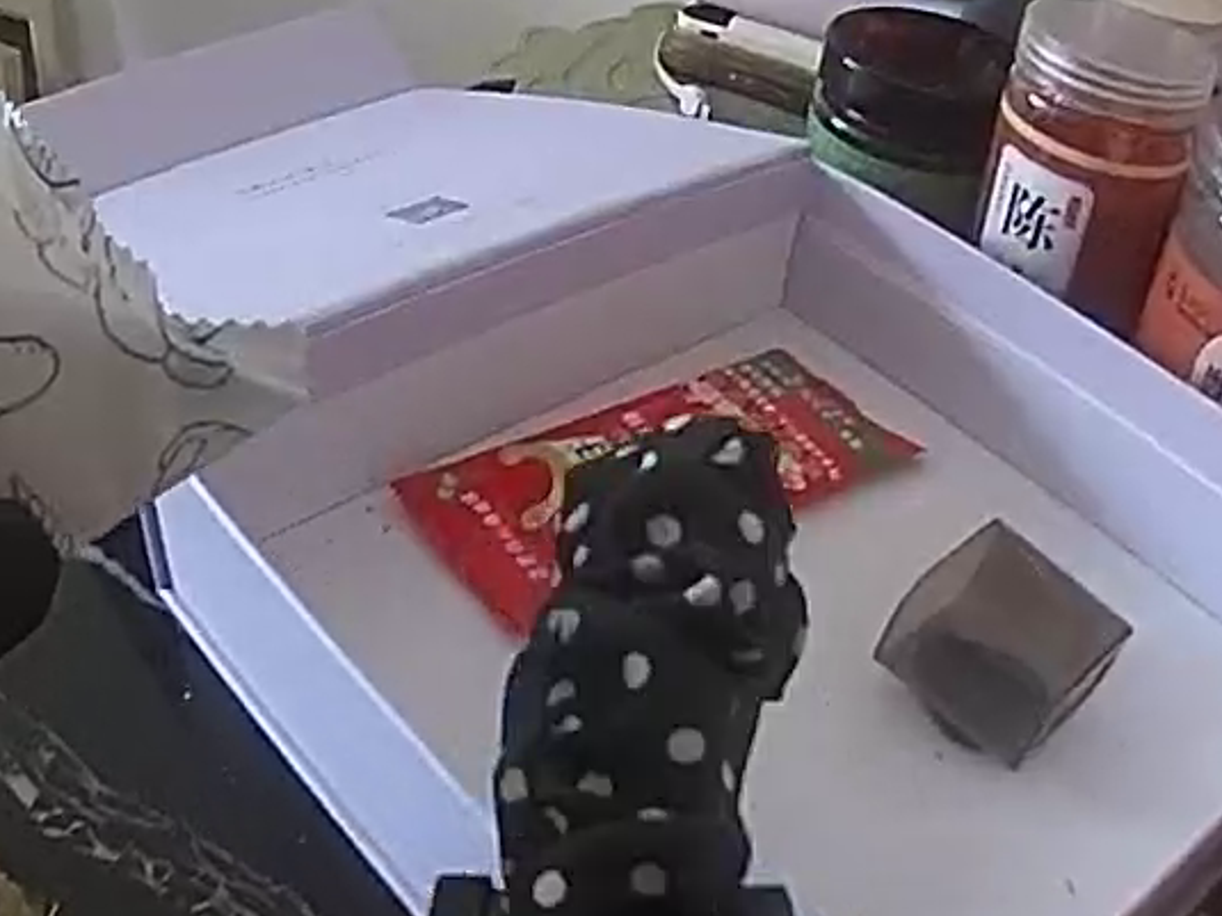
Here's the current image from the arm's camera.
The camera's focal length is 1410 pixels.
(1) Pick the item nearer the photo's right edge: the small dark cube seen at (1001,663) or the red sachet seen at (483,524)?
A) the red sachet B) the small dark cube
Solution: B
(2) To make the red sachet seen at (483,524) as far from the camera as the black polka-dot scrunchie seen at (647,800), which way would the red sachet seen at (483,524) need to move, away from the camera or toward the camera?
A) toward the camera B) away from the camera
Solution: A
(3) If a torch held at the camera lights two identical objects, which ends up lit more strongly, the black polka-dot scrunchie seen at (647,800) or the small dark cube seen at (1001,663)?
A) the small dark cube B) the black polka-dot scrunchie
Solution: B
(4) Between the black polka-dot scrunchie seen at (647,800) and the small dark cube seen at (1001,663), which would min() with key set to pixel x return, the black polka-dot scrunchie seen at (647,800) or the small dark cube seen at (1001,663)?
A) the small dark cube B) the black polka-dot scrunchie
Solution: B
